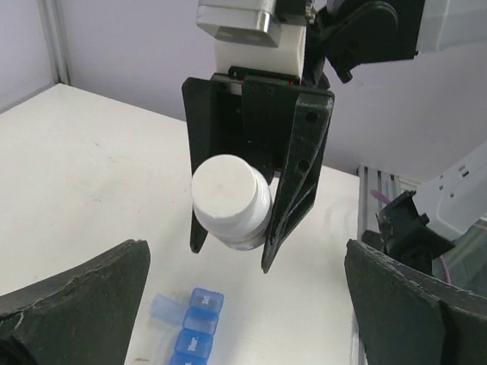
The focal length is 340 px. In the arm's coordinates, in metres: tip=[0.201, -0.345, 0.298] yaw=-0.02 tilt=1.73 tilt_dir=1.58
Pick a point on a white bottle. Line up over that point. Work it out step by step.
White bottle: at (230, 191)
Going straight down, the gripper lands: below the image
Error right in the image ~ -0.007 m
Error up in the image ~ 0.054 m
Image right, in the arm's axes = (cos(yaw), sin(yaw)) = (cos(-0.02), sin(-0.02)) = (1.000, -0.020)
Image up, in the arm's axes = (-sin(yaw), cos(yaw)) = (0.020, 1.000)
Move = error right * image right + error up * image up = -0.007 * (1.000, -0.020) + 0.054 * (0.020, 1.000) = (-0.006, 0.054) m
Goal = tip + move = (0.201, -0.345) + (-0.006, 0.054) = (0.195, -0.291) m
Length of the move = sqrt((-0.006)**2 + 0.054**2) = 0.054 m
Lined up to begin with (within 0.02 m)? 0.054 >= 0.02, so no
